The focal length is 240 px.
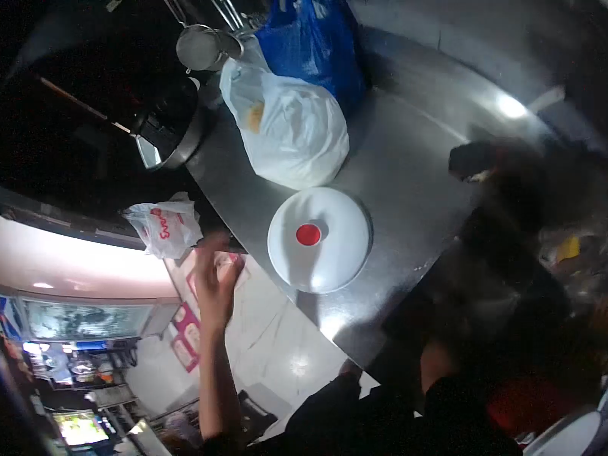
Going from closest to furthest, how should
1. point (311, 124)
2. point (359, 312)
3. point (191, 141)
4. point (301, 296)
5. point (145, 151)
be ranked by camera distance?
1. point (311, 124)
2. point (359, 312)
3. point (301, 296)
4. point (145, 151)
5. point (191, 141)

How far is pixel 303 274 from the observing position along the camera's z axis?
0.573 metres

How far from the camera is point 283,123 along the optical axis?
40.5 centimetres

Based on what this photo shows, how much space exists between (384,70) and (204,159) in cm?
72.1

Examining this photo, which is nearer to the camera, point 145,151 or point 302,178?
point 302,178

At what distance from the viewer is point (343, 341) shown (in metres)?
0.530

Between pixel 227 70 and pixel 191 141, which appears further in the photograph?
pixel 191 141

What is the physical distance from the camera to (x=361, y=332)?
51.9 cm

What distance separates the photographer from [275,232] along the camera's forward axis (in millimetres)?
615

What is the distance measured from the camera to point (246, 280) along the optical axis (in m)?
1.661

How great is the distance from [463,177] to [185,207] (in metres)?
1.044

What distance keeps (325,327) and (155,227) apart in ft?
2.438

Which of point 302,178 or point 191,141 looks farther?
point 191,141

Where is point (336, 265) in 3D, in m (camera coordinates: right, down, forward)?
(0.076, 0.090, 0.546)

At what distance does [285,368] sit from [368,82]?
1.664m

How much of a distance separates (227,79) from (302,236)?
1.424 feet

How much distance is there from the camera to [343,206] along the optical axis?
0.571 meters

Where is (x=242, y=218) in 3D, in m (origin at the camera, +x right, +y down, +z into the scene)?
(-0.195, -0.030, 0.726)

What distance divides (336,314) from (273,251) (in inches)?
9.06

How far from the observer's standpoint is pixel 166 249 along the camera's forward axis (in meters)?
0.851

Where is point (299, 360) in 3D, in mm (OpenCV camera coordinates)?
(-57, 877, 1374)

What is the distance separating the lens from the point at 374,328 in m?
0.508

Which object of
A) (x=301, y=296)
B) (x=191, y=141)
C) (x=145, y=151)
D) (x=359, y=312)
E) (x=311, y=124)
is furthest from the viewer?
(x=191, y=141)
